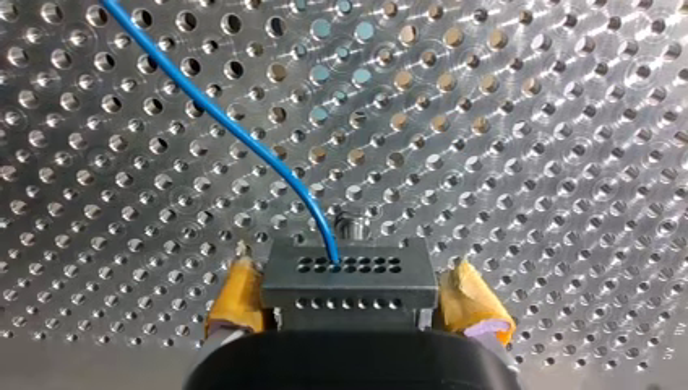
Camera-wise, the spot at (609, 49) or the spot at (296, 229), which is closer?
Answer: the spot at (609, 49)
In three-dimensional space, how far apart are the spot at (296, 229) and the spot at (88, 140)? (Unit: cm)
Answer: 11.4 cm
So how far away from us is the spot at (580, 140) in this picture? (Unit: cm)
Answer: 24.4 cm
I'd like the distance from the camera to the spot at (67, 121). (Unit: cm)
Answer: 24.3 cm
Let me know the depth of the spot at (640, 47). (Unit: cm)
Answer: 22.3 cm
